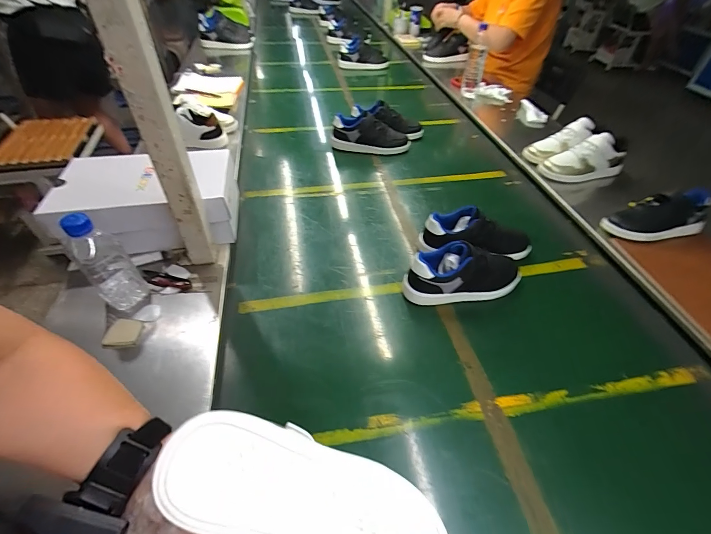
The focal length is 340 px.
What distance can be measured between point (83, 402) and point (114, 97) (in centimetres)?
227.9

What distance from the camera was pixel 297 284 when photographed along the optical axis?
0.652m

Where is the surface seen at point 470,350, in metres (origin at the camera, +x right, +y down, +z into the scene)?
(0.191, 0.138, 0.555)

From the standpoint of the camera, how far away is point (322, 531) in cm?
22.1

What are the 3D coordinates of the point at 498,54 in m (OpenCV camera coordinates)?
(0.632, -0.936, 1.482)

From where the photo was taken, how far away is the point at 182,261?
0.638 metres

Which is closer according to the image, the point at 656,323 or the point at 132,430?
the point at 132,430

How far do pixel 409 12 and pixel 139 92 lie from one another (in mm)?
1980

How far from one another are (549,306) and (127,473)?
2.177ft

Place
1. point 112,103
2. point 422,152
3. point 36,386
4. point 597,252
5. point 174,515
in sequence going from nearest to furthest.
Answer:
point 174,515 < point 36,386 < point 597,252 < point 422,152 < point 112,103

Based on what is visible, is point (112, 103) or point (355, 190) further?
point (112, 103)

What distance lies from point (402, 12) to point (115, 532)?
2294 millimetres

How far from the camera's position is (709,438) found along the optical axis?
47.2 centimetres

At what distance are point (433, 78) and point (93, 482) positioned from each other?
178.3 cm

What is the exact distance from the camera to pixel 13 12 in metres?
1.432

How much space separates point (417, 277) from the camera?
592mm

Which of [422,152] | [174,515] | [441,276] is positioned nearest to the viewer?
[174,515]

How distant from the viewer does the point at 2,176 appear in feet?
4.413

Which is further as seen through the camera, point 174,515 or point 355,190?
point 355,190

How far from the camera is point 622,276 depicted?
0.687m

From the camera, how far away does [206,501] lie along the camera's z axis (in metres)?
0.210

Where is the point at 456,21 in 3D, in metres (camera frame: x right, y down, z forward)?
(0.441, -1.059, 1.462)

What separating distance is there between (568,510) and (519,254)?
434mm
